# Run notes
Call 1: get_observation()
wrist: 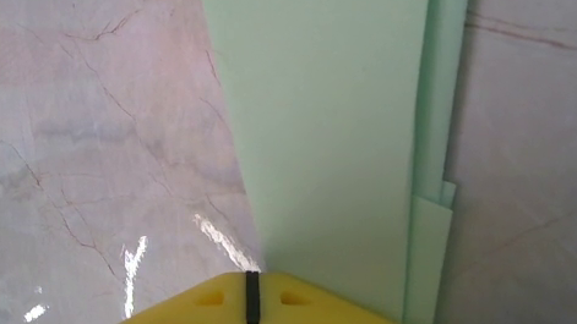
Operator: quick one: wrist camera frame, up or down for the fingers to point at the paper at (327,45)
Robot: up
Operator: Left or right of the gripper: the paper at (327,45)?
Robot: right
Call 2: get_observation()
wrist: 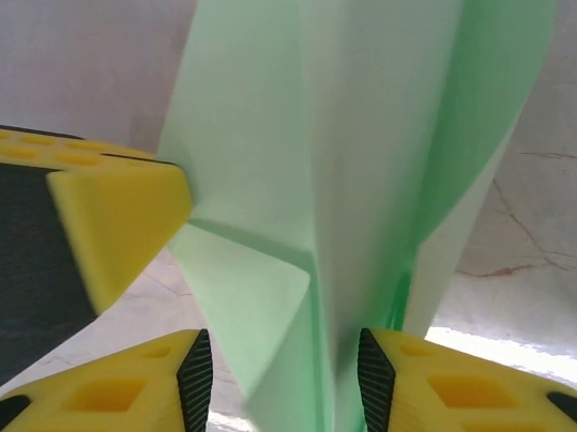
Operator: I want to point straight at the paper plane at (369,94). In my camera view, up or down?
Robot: up
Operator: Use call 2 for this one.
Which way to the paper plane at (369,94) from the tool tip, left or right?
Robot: right
